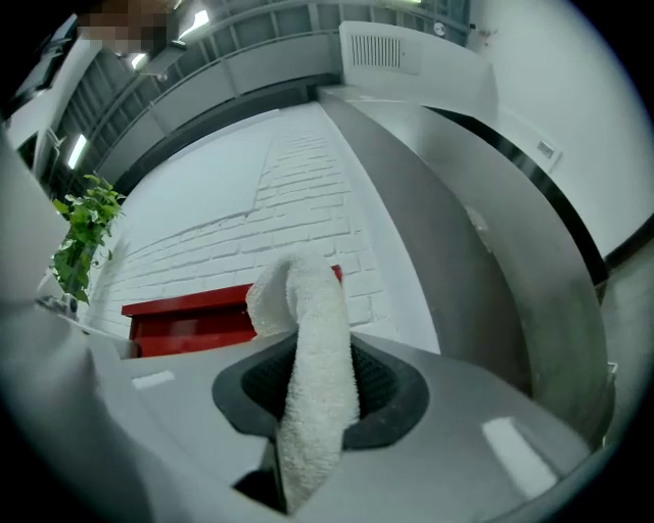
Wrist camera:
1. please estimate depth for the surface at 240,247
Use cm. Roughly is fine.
about 48 cm
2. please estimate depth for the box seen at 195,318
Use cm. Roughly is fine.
about 14 cm
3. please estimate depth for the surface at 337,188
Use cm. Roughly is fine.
about 56 cm
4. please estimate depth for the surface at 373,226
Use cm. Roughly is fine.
about 45 cm
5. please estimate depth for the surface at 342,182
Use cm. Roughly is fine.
about 57 cm
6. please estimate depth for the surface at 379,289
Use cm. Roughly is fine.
about 36 cm
